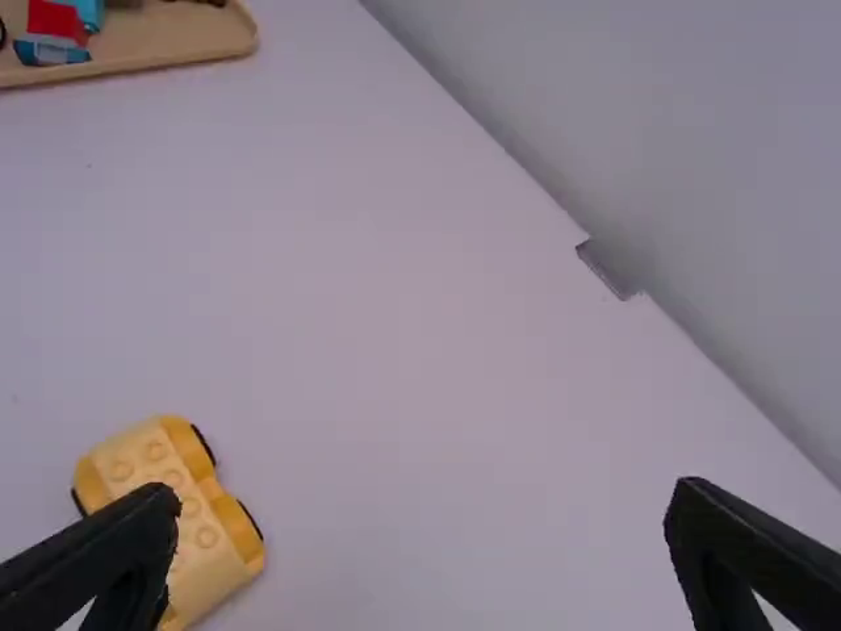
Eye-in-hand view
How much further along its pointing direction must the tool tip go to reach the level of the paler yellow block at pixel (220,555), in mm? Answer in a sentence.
For the fingertips to be even with the paler yellow block at pixel (220,555), the arm must advance 92 mm.
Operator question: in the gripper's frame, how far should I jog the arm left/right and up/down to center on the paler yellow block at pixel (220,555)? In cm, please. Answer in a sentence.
To line the gripper up with the paler yellow block at pixel (220,555) in its own frame, it should move 9 cm to the left and 12 cm down.
